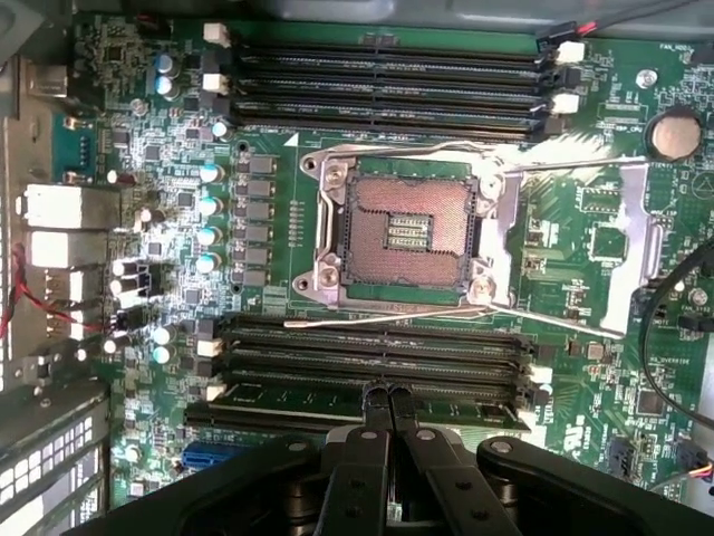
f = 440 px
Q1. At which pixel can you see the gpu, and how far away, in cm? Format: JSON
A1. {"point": null, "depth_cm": null}

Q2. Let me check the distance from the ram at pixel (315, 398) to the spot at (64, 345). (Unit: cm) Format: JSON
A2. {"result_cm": 12.4}

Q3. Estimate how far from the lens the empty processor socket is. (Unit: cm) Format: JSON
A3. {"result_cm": 20.2}

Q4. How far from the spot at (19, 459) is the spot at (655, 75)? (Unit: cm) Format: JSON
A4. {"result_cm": 30.4}

